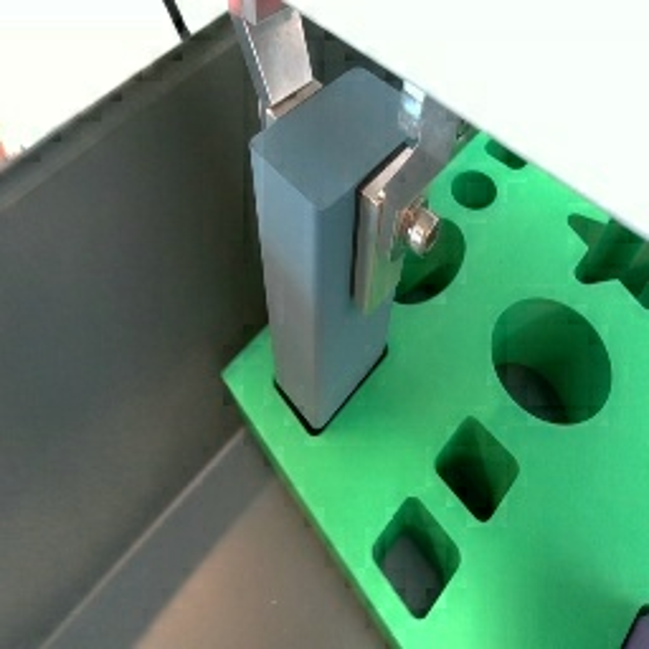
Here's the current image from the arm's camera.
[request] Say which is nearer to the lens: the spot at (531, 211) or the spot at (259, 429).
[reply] the spot at (259, 429)
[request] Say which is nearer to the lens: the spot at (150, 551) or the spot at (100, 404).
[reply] the spot at (100, 404)
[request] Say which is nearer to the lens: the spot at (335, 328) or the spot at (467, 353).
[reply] the spot at (335, 328)
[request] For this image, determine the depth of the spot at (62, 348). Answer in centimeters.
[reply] 16.8 cm
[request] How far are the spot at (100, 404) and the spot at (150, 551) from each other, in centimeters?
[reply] 7.4 cm
